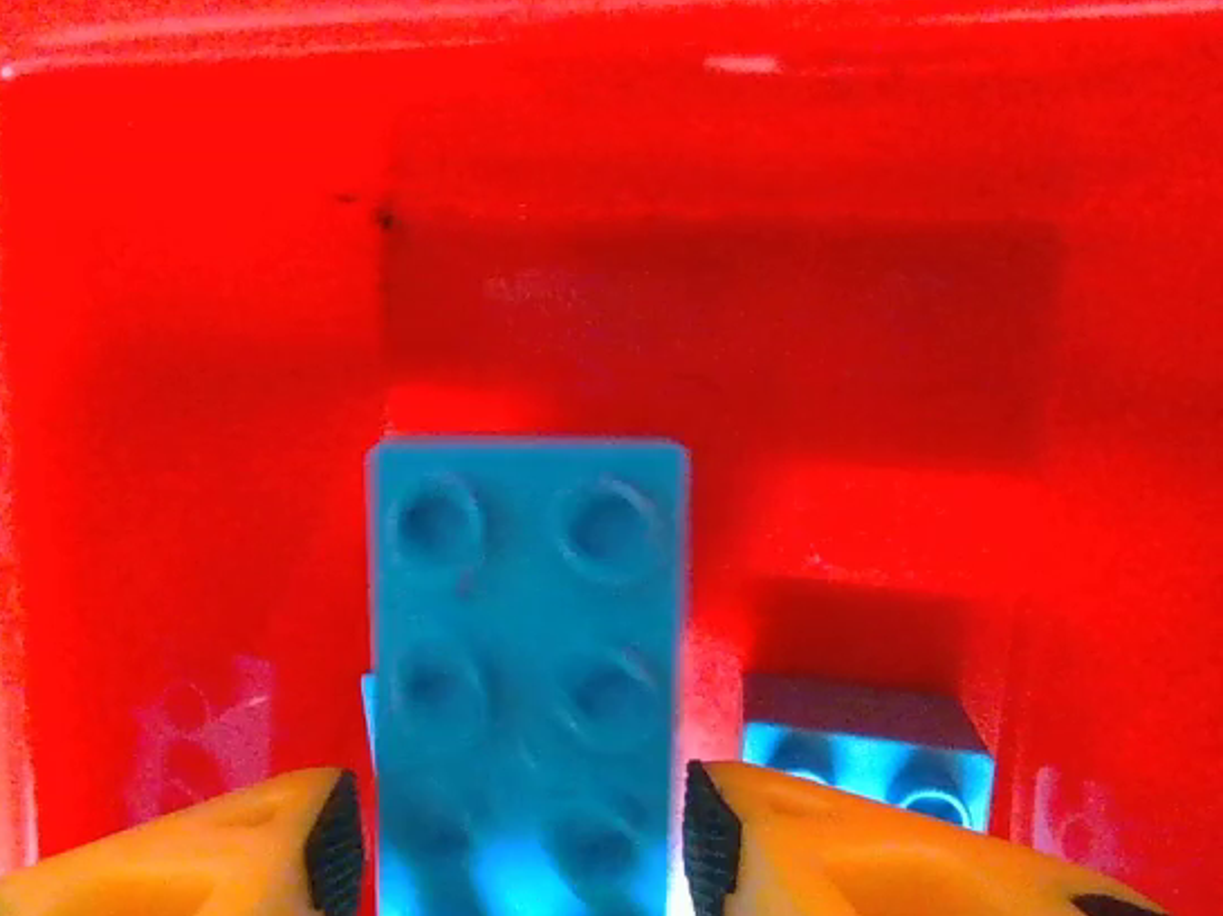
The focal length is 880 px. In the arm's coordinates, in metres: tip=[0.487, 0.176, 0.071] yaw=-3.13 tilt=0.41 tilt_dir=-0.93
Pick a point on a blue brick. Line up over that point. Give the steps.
Blue brick: at (528, 560)
Where the gripper would land: (522, 804)
Offset right in the picture ≈ 0.002 m
Offset up in the picture ≈ 0.028 m
Picture right, in the arm's axes = (cos(yaw), sin(yaw)) = (cos(-3.13), sin(-3.13)) = (-1.000, -0.012)
Picture up, in the arm's axes = (-sin(yaw), cos(yaw)) = (0.012, -1.000)
Move = offset right * picture right + offset up * picture up = 0.002 * (-1.000, -0.012) + 0.028 * (0.012, -1.000) = (-0.002, -0.028) m
Target = tip + move = (0.487, 0.176) + (-0.002, -0.028) = (0.485, 0.148) m
Length of the move = sqrt((-0.002)^2 + (-0.028)^2) = 0.028 m
Already lined up (within 0.02 m)? 0.028 >= 0.02, so no
